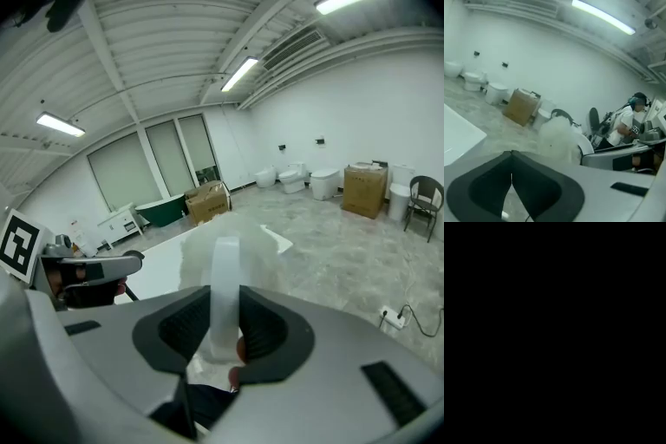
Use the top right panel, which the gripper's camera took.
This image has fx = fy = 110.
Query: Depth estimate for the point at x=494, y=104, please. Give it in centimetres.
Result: 258 centimetres
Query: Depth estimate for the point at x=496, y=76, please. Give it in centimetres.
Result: 296 centimetres
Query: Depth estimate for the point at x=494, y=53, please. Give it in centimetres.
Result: 283 centimetres
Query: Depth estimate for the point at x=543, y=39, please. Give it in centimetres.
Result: 289 centimetres
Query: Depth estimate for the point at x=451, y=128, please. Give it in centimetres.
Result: 58 centimetres
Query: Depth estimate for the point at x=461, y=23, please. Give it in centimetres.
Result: 229 centimetres
